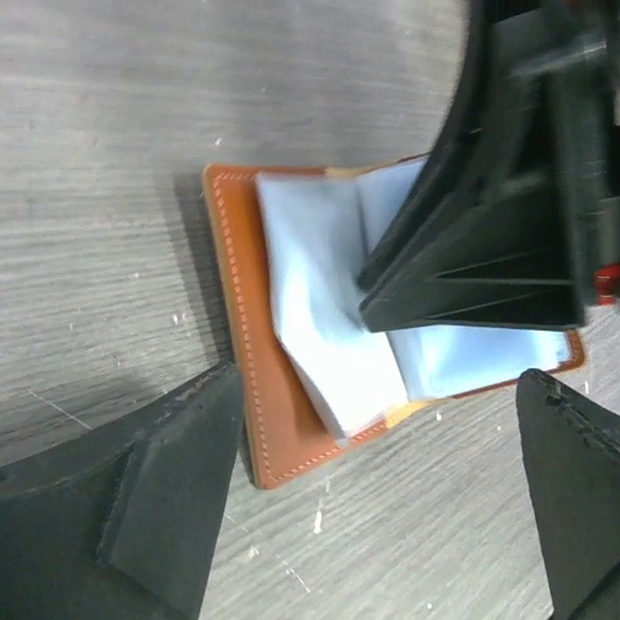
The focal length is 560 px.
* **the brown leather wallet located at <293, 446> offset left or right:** left 29 millimetres
